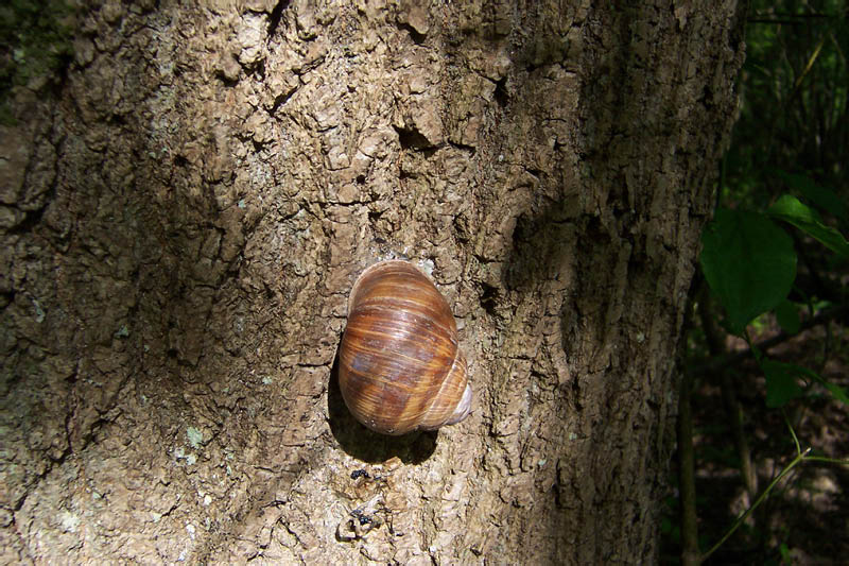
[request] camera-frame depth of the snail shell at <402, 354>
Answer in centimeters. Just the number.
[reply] 15.7
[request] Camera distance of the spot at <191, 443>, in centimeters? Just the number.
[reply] 15.8
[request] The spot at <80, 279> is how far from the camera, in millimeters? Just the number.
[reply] 144
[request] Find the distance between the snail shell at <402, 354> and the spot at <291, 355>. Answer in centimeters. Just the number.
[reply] 2.8
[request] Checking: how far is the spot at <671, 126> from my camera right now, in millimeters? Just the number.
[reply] 174
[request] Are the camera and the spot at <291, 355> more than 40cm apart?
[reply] Nope
